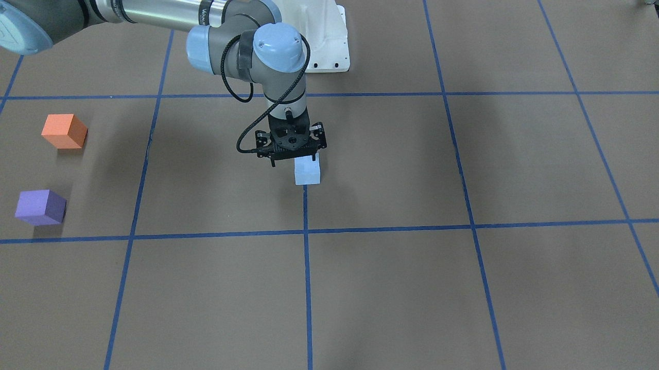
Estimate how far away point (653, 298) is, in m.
0.806
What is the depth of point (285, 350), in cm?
72.8
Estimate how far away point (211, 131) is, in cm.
92.9
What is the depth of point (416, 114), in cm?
98.9
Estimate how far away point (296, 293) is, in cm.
77.8
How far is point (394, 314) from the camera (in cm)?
76.4
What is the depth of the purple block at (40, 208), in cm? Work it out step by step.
Edge pixels: (36, 225), (45, 190)
True size ≈ 8.3 cm
Size in the image = √((45 - 36)² + (225 - 190)²) = 36 px
Focal length ≈ 360 px
Depth = focal length × true size / size in the image = 360 × 8.3 / 36 = 83.0 cm
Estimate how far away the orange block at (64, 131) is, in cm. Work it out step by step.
Edge pixels: (64, 114), (64, 148)
True size ≈ 8.3 cm
Size in the image = 148 - 114 = 34 px
Depth = focal length × true size / size in the image = 360 × 8.3 / 34 = 87.9 cm
